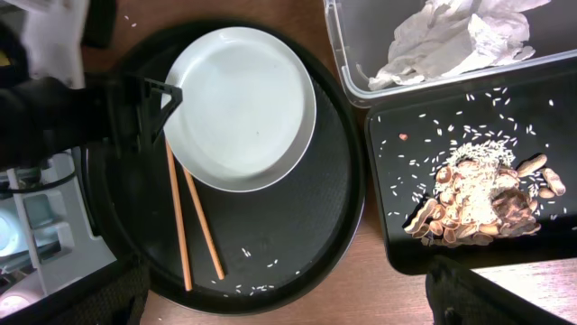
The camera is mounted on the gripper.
[request] Which way should I jog the tool to line it up with the chopstick at (169,150), left or right?
[reply] left
[request] Report the distance the round tray at (291,221) lies ahead of the fingertips along the gripper's heading. (Unit: cm) A rough figure will do. Don't use digits.
[reply] twenty-three centimetres
[request] How far away from the viewer does the chopstick at (169,150) sit? (Unit: cm) A rough figure will do. Don't use digits.
[reply] thirty-eight centimetres
